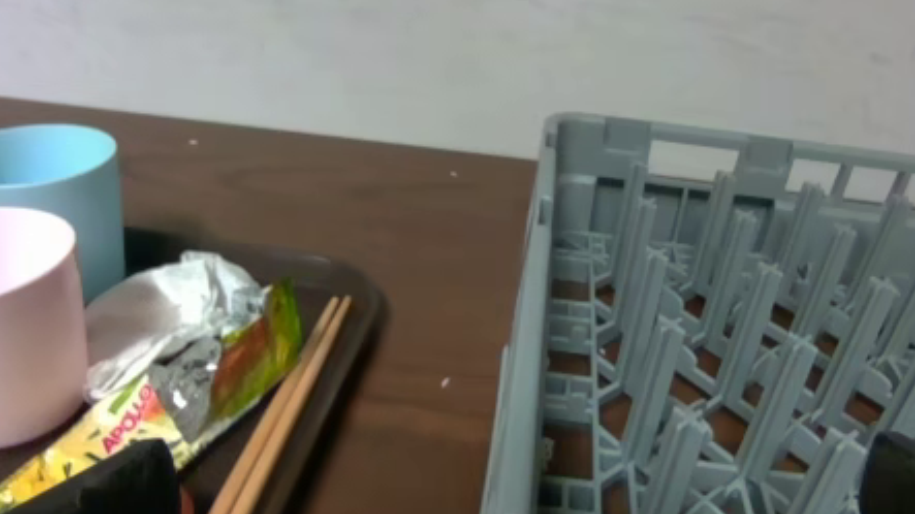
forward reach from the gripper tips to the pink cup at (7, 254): 186 millimeters
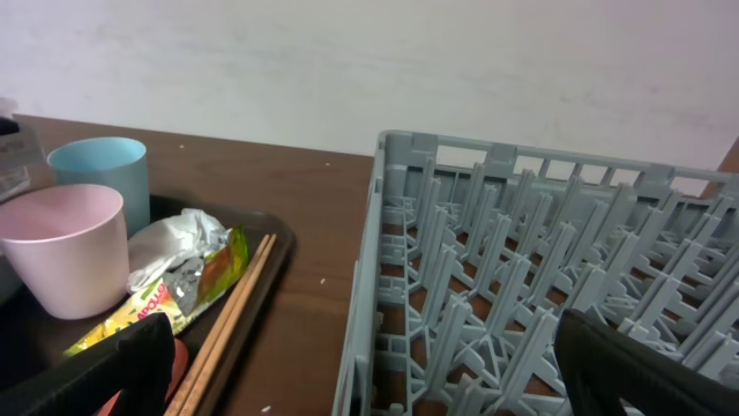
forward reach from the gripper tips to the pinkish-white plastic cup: 179 millimeters
